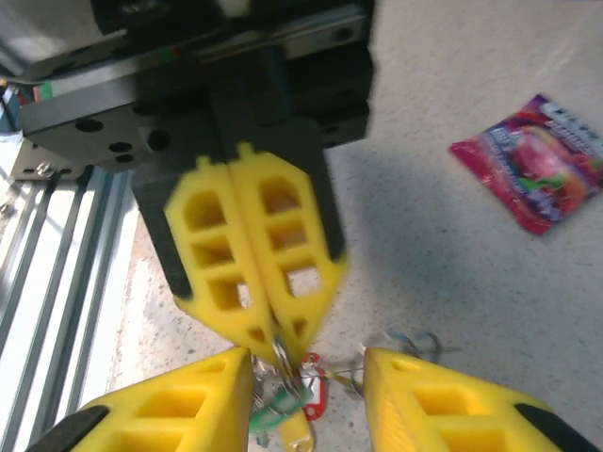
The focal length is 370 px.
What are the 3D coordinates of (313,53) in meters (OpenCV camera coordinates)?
(0.003, -0.053, 0.110)

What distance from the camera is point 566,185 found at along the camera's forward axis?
0.356m

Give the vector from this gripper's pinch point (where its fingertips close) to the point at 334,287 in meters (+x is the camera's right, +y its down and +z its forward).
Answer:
(0.008, -0.018, 0.012)

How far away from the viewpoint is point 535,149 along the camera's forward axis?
14.76 inches

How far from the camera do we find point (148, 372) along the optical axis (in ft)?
0.942

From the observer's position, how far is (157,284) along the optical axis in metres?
0.319

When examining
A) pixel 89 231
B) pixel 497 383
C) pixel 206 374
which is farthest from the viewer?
pixel 89 231

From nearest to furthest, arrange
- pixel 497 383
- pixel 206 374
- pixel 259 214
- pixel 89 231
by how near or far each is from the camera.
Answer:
pixel 206 374
pixel 259 214
pixel 497 383
pixel 89 231

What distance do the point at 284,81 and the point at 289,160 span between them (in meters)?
0.022

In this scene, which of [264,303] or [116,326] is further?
[116,326]

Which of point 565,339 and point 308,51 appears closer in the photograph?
point 308,51

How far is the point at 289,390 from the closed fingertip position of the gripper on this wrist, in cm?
2.2

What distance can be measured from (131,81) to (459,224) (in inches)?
13.22

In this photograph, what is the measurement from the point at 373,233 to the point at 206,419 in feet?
1.008

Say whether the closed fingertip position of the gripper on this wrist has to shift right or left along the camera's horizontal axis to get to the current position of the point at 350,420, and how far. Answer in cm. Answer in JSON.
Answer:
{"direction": "right", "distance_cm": 3.5}

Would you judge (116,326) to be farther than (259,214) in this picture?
Yes

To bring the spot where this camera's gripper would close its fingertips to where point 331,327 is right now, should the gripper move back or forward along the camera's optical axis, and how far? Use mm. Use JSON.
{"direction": "forward", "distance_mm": 218}

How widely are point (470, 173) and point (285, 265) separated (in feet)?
1.150

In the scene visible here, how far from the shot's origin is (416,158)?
0.399 metres

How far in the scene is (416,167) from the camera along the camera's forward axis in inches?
15.49

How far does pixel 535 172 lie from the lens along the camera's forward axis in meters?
0.367

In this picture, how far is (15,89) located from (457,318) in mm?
470

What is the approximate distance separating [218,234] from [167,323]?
0.772 feet

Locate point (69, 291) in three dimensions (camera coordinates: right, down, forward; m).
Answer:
(-0.201, 0.053, 0.314)

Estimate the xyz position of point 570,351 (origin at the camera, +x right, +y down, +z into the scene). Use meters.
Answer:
(0.229, 0.105, 0.313)

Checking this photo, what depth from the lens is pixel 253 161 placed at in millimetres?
99

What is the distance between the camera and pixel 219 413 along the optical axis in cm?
6.3
